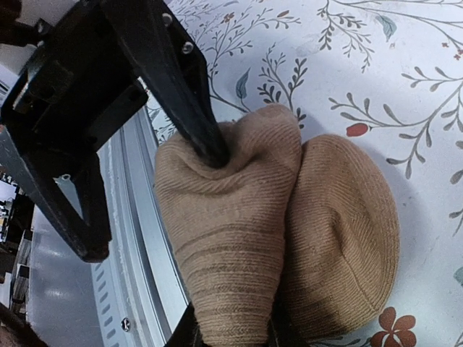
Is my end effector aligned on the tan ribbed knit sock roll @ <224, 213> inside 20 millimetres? No.
